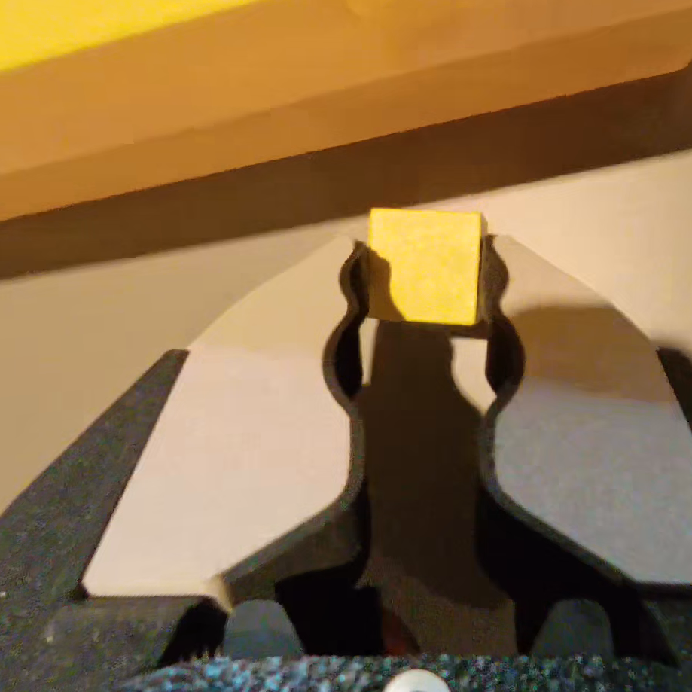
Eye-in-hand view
Is the small yellow cube @ (425, 265) less than 8.6 inches away from where the picture was taken? Write 1 for yes and 0 for no.
1
which one closer to camera, the yellow tray @ (405, 62) or the spot at pixel (541, 136)?
The yellow tray @ (405, 62)
please estimate depth for the spot at pixel (153, 387)
3.7 inches
Which sits further from the lens, the spot at pixel (33, 405) or the spot at pixel (510, 7)?
The spot at pixel (33, 405)
Give me the depth of the spot at pixel (372, 342).
7.3 inches
Estimate how far from the lens the spot at pixel (425, 629) is.
7.2 inches
